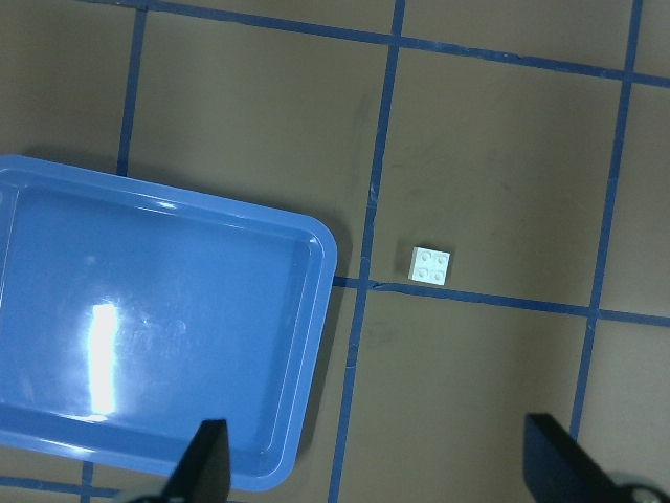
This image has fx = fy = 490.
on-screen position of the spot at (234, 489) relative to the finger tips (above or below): Below.
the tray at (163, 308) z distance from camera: 48 cm.
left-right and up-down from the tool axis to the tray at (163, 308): 18 cm to the left, 3 cm down.
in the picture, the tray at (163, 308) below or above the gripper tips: Above.
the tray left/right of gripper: Left.
